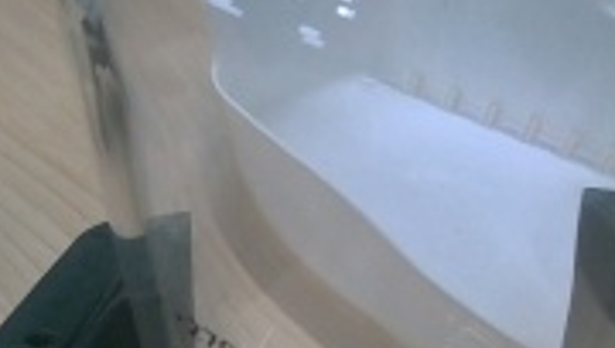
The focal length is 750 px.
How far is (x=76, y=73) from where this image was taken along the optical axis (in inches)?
15.27

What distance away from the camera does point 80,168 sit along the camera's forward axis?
0.335m

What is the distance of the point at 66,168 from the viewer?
1.098 ft

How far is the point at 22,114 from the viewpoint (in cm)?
36.6

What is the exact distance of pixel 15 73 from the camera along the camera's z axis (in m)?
0.394

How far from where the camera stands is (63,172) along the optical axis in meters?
0.332
